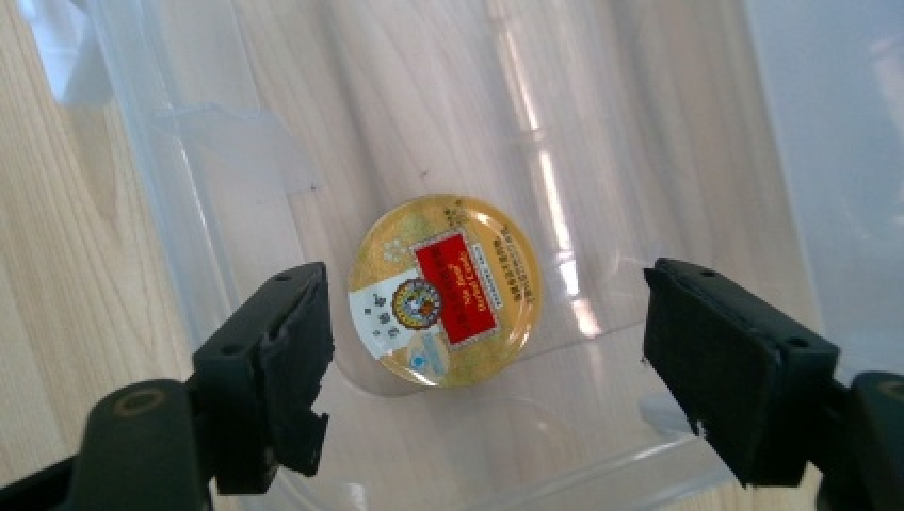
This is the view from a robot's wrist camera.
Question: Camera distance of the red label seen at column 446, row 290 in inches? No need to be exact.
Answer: approx. 6 in

